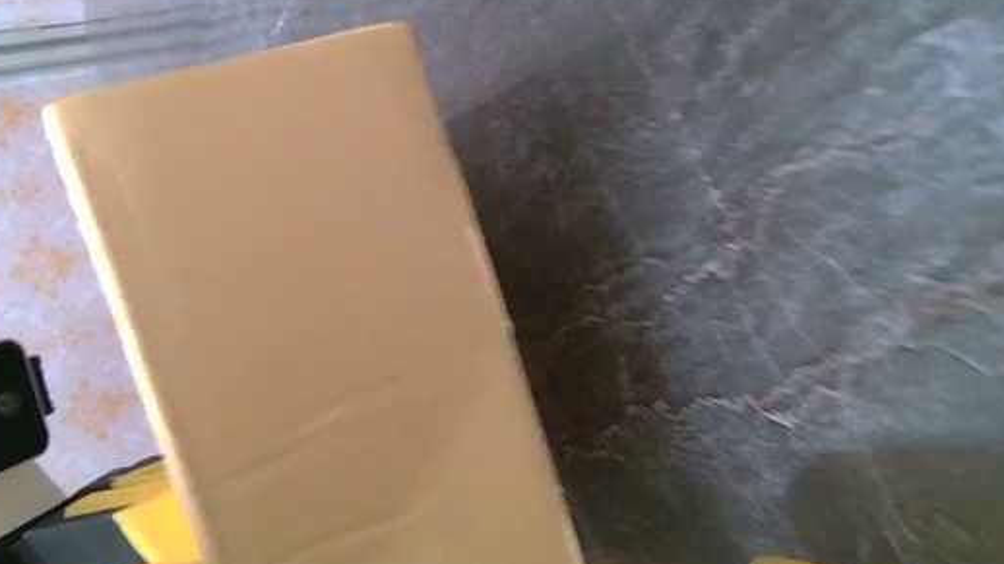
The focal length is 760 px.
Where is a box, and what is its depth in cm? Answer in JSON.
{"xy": [272, 206], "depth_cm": 8.5}
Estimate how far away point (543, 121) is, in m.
0.117
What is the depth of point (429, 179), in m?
0.092
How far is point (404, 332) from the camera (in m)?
0.090
